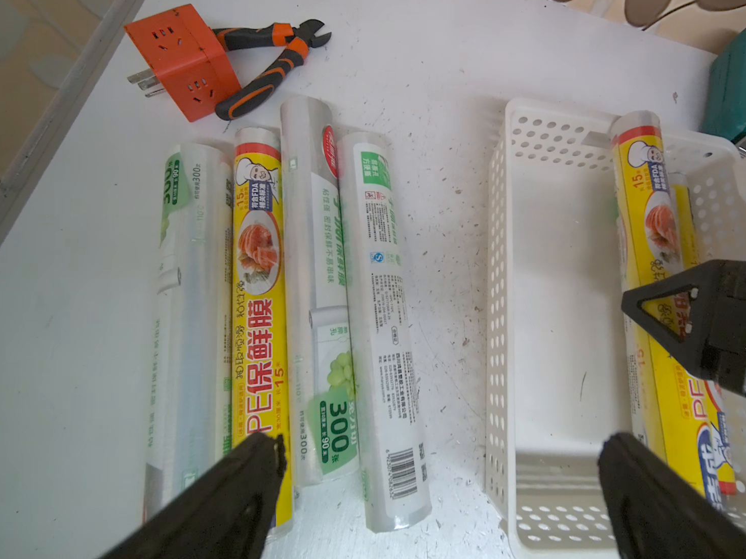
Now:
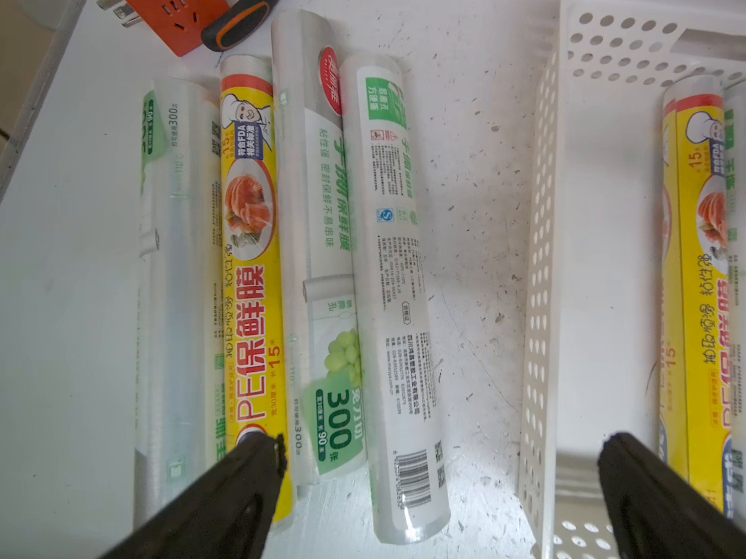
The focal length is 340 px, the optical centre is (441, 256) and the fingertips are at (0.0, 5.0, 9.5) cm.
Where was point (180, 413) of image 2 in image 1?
[194, 430]
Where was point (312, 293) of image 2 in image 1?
[317, 320]
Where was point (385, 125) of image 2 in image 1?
[376, 188]
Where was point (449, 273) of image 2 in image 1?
[424, 306]
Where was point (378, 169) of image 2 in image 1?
[371, 222]
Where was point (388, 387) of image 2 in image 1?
[381, 396]
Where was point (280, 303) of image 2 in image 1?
[285, 331]
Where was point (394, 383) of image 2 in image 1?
[386, 392]
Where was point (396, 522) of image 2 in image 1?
[389, 511]
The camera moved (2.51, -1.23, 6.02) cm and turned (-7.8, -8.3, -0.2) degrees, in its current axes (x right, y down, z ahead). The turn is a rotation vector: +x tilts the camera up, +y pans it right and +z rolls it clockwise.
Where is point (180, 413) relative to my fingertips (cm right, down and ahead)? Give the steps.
Same point in image 1: (194, 430)
Lens distortion: small
Corrected for the turn = (194, 430) rotated by (7.8, 8.3, 0.2) degrees = (273, 363)
Disparity in x = 273 - 180 = 93 px
Pixels from centre = 273 - 441 = -168 px
Depth = (focal length * move right - pixels from centre * move ahead) / disparity = (340 * 2.51 - (-168) * 6.02) / 93 = (853.4 - (-1011.36)) / 93 = 1864.76 / 93 = 20.1 cm
Right of the camera ~ -15.5 cm
Down from the camera ~ 8.7 cm
Offset = (right, down, depth) - fingertips = (-15.5, 8.7, 20.1) - (0.0, 5.0, 9.5) = (-15.5, 3.7, 10.6) cm
Is that point where the fingertips would close? no
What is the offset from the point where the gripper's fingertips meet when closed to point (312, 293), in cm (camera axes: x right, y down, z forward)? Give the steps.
Same point in image 1: (317, 320)
Lens distortion: small
Corrected for the turn = (317, 320) rotated by (7.8, 8.3, 0.2) degrees = (372, 271)
Disparity in x = 372 - 312 = 60 px
Pixels from centre = 372 - 441 = -69 px
Depth = (focal length * move right - pixels from centre * move ahead) / disparity = (340 * 2.51 - (-69) * 6.02) / 60 = (853.4 - (-415.38)) / 60 = 1268.78 / 60 = 21.1 cm
Right of the camera ~ -8.0 cm
Down from the camera ~ 2.1 cm
Offset = (right, down, depth) - fingertips = (-8.0, 2.1, 21.1) - (0.0, 5.0, 9.5) = (-8.0, -2.9, 11.6) cm
Is that point where the fingertips would close? no
